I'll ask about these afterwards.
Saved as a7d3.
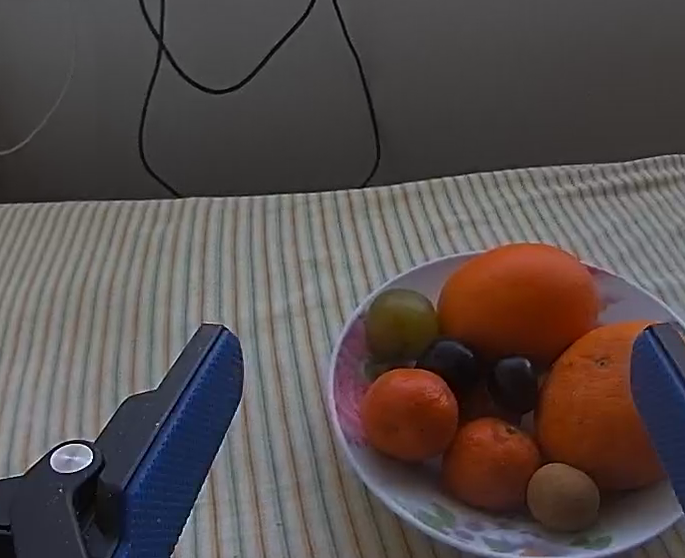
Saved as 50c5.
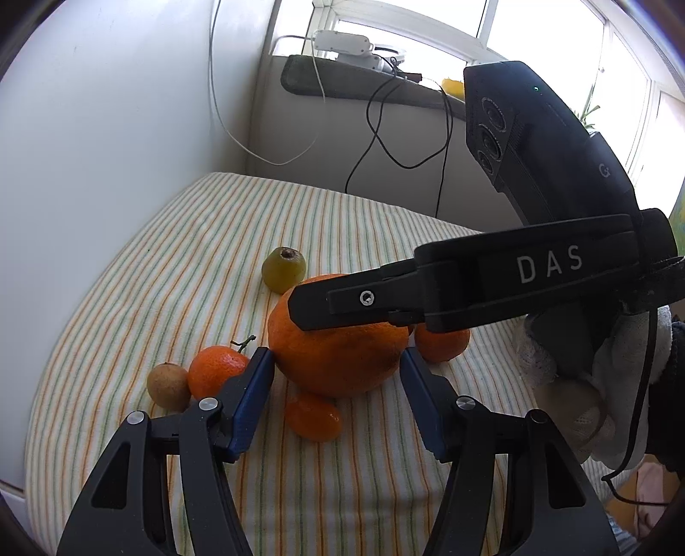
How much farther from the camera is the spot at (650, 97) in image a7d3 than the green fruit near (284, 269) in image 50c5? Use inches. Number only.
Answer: 17.2
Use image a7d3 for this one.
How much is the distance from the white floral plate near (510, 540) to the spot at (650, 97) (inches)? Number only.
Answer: 23.0
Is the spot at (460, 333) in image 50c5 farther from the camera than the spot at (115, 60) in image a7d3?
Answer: No.
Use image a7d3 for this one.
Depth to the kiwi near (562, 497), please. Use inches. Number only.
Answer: 8.2
